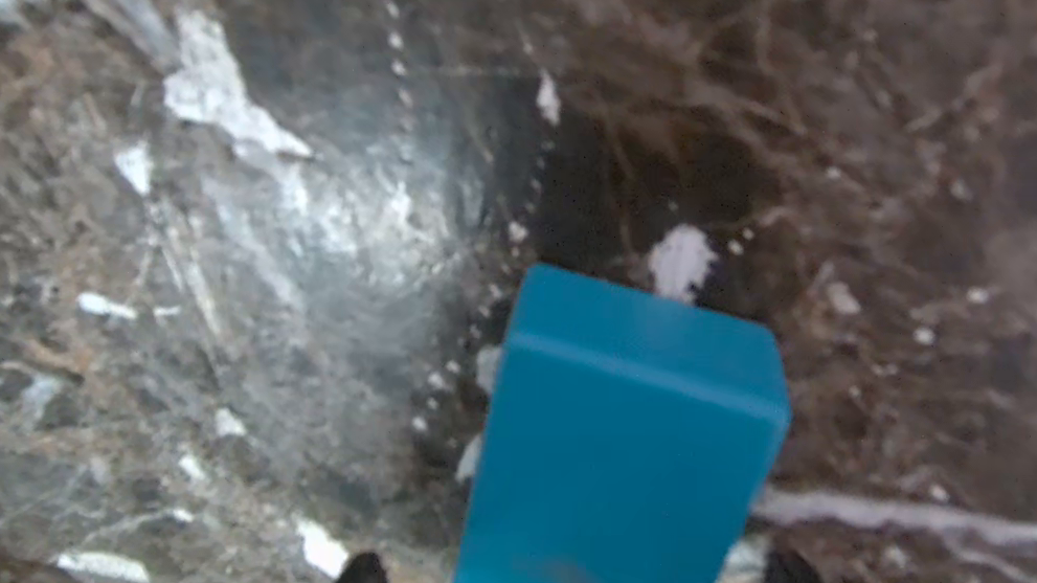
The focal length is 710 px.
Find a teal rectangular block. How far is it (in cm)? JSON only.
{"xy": [636, 421], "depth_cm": 7.1}
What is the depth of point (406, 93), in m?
0.077
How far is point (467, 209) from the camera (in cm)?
8.2
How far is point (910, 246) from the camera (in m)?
0.077
